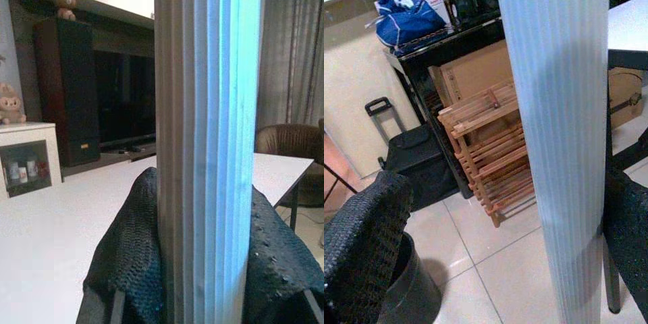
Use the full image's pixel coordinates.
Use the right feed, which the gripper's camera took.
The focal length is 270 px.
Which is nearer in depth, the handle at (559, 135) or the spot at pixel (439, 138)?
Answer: The handle at (559, 135)
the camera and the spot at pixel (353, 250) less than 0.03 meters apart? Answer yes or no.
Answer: No
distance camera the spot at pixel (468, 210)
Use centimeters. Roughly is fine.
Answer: 119 centimeters
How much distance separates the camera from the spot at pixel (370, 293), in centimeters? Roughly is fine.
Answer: 7 centimeters
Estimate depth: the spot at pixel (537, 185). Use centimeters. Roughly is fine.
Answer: 8 centimeters
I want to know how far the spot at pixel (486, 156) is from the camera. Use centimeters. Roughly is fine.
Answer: 104 centimeters
